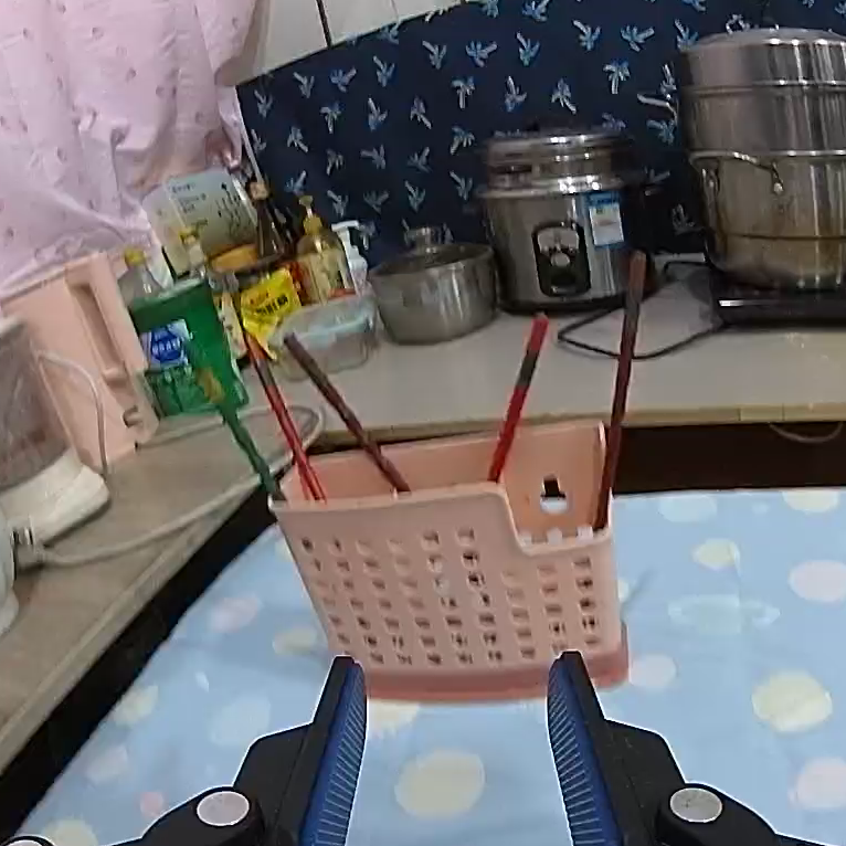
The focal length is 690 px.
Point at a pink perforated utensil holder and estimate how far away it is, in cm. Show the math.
Position in the image: (454, 587)
Edges: (305, 585), (612, 553)
Apparent size = √((612 − 305)² + (585 − 553)²) = 309 px
Actual size ≈ 17.9 cm
Depth = focal length × actual size / apparent size = 690 × 17.9 / 309 = 40.0 cm
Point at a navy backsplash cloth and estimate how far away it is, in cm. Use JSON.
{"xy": [381, 123], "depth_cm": 111.3}
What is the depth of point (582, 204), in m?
0.839
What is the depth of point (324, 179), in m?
1.217
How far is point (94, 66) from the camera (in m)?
0.823
